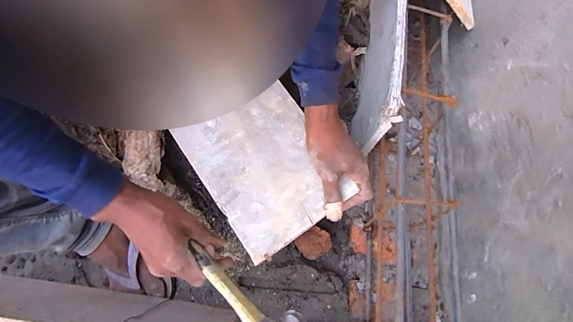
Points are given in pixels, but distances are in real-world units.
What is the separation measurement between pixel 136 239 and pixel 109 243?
206mm

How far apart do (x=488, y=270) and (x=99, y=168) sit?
512mm

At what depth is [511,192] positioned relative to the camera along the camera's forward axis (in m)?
0.388

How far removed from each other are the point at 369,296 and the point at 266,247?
23.5 cm

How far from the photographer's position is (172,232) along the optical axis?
1.160ft

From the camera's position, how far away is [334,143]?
385mm

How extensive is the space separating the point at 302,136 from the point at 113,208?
25.9cm

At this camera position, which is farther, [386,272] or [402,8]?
[386,272]

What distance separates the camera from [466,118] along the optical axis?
0.516 metres

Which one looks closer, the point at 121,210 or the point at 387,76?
the point at 121,210

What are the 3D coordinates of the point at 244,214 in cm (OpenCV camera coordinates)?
(-5.7, 7.5, 41.6)

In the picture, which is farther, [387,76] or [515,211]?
[387,76]

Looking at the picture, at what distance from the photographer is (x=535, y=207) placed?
1.141 ft

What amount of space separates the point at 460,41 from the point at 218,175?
0.511 m

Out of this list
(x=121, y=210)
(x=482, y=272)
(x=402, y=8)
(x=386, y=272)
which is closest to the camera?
(x=121, y=210)

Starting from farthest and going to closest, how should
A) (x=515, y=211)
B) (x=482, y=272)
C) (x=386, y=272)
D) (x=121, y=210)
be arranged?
(x=386, y=272), (x=482, y=272), (x=515, y=211), (x=121, y=210)

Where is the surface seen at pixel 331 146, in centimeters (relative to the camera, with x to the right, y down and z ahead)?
(5.8, -1.9, 38.6)

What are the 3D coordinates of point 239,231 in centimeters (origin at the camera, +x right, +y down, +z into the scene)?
(-6.4, 9.6, 41.0)

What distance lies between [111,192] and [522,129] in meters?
0.500

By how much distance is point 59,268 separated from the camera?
1.898 feet

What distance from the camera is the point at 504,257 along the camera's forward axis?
0.389 m

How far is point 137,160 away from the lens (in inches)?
19.37

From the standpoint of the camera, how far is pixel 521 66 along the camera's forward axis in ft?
1.295
